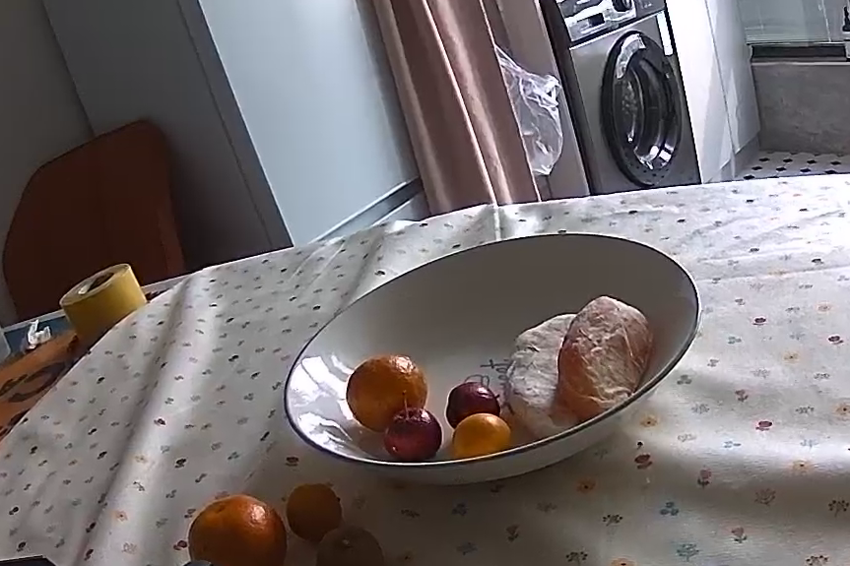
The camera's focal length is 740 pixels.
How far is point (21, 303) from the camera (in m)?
1.267
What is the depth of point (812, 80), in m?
2.324
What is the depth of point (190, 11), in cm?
96.5
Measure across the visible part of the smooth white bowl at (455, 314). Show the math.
Physical size ≈ 19.9 cm
Opposite edges: (290, 425), (698, 297)
Size in pixels = √((698 − 290)² + (425 − 297)²) = 428 px
